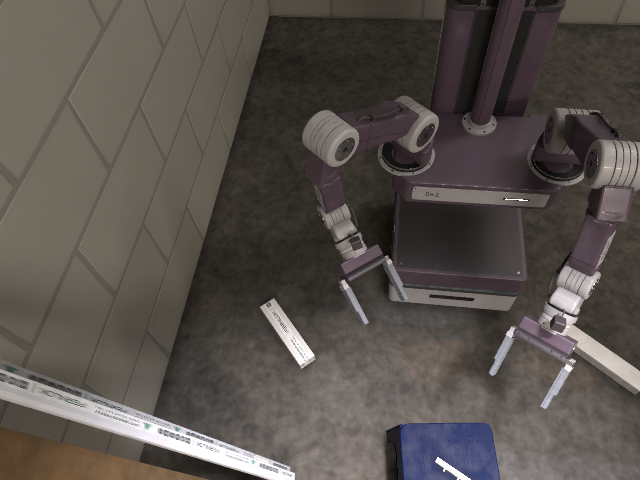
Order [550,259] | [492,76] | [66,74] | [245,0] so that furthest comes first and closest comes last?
1. [245,0]
2. [550,259]
3. [492,76]
4. [66,74]

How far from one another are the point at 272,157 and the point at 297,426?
1081mm

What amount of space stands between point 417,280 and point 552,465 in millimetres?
635

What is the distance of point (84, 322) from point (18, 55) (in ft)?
1.903

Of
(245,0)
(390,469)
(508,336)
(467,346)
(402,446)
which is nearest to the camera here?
(508,336)

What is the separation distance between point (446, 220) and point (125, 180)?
950 millimetres

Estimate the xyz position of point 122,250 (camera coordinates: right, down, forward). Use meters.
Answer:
(-0.508, 0.027, 1.326)

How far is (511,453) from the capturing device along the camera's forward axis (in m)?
1.472

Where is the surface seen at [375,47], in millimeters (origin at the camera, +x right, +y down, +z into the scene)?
(266, -922, 2468)

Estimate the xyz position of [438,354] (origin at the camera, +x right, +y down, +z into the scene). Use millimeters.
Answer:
(377, 365, 1640)

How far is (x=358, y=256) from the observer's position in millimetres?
1232

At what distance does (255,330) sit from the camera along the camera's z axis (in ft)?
5.651

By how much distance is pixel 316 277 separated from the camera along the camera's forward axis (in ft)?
5.959

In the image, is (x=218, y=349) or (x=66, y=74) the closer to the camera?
(x=66, y=74)

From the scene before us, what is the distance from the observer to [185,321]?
175.6 cm

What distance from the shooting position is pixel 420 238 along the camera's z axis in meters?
1.593

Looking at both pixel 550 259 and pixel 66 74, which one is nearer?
pixel 66 74

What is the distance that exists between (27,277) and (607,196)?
42.53 inches

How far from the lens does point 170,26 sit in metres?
1.504

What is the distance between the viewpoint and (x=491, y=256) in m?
1.544

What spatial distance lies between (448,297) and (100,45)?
3.920 feet

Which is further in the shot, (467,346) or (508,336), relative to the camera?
(467,346)

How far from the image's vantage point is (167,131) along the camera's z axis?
60.59 inches
